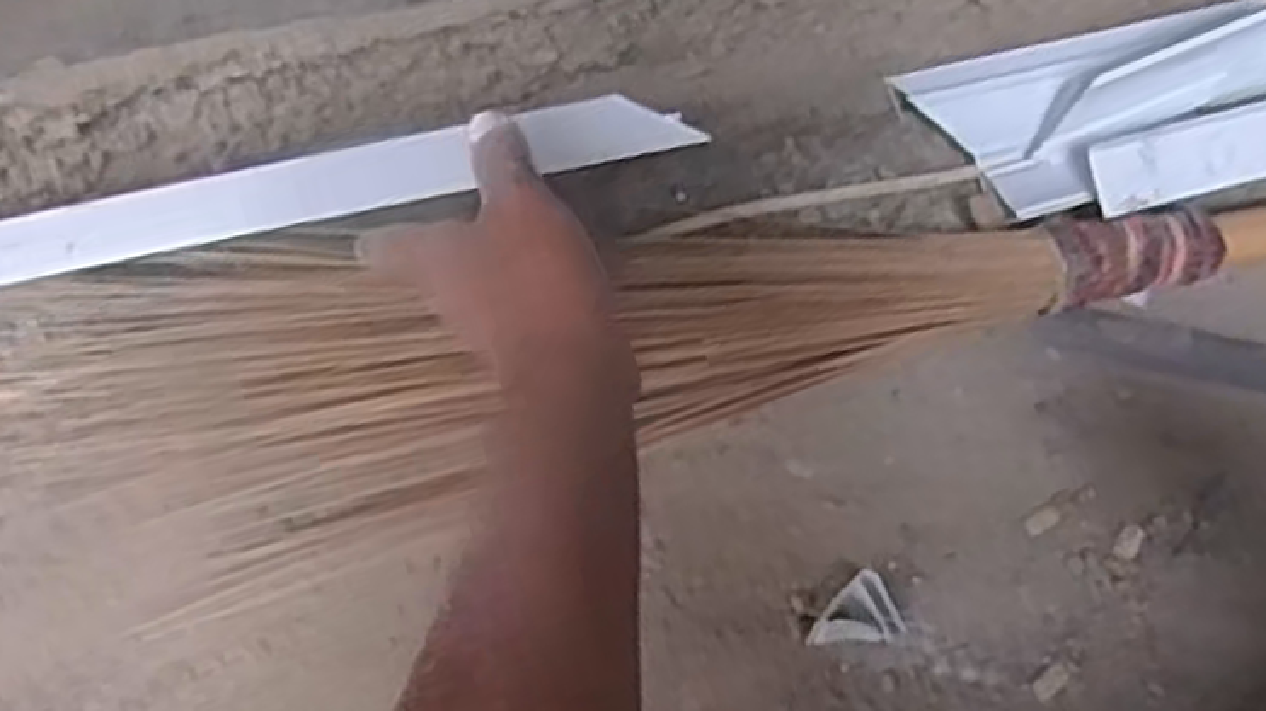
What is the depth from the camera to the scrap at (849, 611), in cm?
68.0
